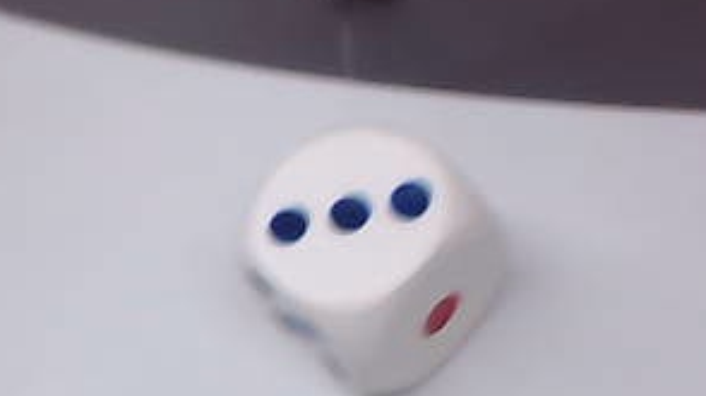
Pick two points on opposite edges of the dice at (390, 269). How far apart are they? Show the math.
Physical span ≈ 10.7 cm
Endpoints: (283, 162), (462, 340)
Span in the image = √((462 − 283)² + (340 − 162)²) = 252 px
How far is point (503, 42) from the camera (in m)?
1.051
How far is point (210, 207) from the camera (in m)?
0.543
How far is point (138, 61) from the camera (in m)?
0.601
